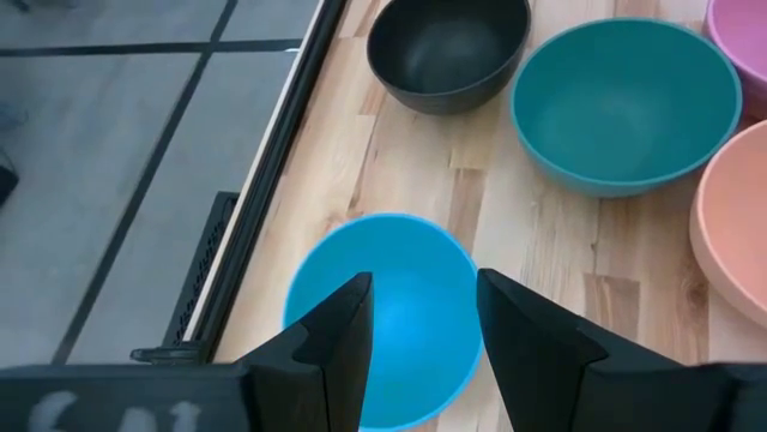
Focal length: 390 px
Q: Does a leftward nudge carry the pink bowl located at x=747, y=49 toward the centre or away from the centre of the image?
(1) away from the centre
(2) toward the centre
A: 2
Q: If this picture were projected onto a translucent screen, which side would the orange bowl located at x=728, y=217 be on for someone watching from behind it: left or right?
(1) left
(2) right
A: 1
Q: To slide the turquoise bowl located at x=627, y=100 to the horizontal centre of the photo, which way should it move, right or left?
(1) right
(2) left
A: 2
